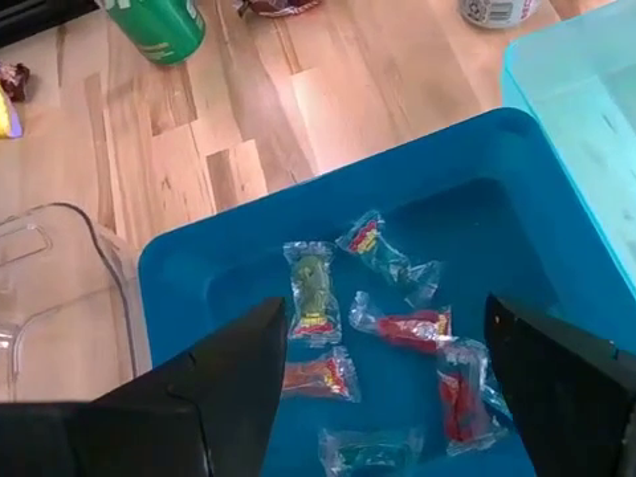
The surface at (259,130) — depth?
36.6 centimeters from the camera.
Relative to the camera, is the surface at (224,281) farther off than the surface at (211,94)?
no
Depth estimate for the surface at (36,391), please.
Approximately 33.9 centimeters.
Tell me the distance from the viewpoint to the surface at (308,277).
It's about 30.1 centimeters away.
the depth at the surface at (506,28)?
Depth: 33.6 centimeters.
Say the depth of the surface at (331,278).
30.4 centimeters.
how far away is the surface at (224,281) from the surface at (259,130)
roughly 13.0 centimeters
